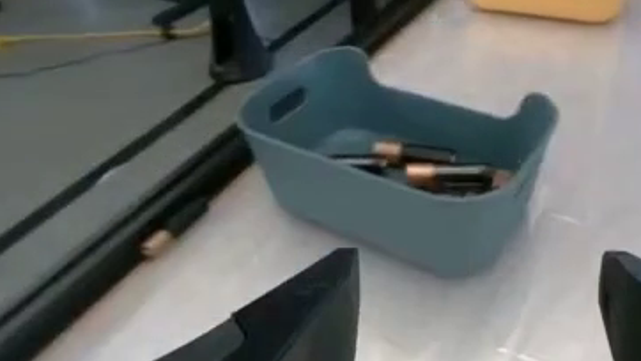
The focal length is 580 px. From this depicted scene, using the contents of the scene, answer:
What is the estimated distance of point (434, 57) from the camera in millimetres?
456

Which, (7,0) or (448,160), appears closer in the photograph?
(448,160)

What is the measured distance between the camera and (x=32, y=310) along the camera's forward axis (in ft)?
0.94

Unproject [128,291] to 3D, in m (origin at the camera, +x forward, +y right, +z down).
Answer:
(0.301, -0.092, 0.054)

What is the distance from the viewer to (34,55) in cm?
257.0

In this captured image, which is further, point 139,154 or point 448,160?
point 139,154

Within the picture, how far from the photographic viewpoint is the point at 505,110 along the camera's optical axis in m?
0.38

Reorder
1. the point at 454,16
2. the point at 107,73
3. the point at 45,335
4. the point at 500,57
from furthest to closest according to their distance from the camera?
the point at 107,73
the point at 454,16
the point at 500,57
the point at 45,335

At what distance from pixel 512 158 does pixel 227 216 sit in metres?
0.16

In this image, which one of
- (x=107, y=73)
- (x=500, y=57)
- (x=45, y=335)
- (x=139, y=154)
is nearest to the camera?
(x=45, y=335)

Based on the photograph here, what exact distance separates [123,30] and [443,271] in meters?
2.66

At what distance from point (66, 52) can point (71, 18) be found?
1.229 feet

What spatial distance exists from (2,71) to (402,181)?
2.56 meters

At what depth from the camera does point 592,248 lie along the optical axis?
0.28 meters

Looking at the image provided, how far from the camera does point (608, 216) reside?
29.2cm

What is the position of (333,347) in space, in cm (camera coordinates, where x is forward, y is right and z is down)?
(8.7, 0.2, 2.5)

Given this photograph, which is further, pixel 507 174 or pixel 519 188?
pixel 507 174

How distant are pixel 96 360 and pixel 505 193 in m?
0.19

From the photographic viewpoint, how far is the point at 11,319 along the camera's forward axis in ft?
0.92

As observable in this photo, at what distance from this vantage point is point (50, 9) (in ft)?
9.72

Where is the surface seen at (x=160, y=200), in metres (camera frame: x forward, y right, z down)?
(0.329, -0.085, 0.011)

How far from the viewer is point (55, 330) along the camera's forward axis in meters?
0.29

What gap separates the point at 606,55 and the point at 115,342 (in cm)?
39.2
